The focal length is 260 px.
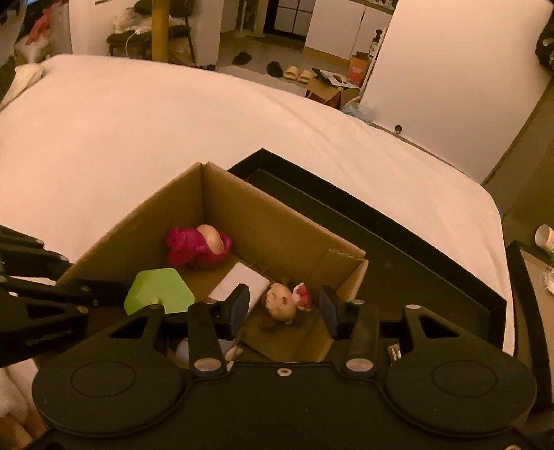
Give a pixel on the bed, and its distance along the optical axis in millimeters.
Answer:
(139, 132), 371 millimeters

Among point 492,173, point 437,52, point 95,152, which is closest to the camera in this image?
point 95,152

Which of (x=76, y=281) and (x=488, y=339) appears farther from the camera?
(x=488, y=339)

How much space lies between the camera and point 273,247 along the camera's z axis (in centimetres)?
21.9

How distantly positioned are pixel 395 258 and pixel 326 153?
0.206 m

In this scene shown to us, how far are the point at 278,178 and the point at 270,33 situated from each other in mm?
3270

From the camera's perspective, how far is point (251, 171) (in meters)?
0.346

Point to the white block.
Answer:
(242, 279)

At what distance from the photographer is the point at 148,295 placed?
16.7 cm

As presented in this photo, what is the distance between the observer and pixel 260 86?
53.5 centimetres

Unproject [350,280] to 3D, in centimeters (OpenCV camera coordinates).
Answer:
(4.7, 3.7, 17.7)

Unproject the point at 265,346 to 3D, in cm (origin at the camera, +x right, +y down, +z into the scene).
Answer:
(-1.6, 10.1, 20.4)

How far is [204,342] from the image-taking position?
0.065 metres

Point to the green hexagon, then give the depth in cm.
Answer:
[159,289], 17.1 cm

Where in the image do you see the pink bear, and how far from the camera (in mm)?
(197,247), 206 mm

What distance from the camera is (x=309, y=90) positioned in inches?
53.92

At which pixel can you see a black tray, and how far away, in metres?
(398, 249), 0.313 metres

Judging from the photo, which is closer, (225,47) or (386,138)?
(386,138)

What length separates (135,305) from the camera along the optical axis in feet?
0.528

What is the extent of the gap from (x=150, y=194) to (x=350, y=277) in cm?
25.8

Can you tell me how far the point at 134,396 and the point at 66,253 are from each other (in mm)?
282

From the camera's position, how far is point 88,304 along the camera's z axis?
124 millimetres
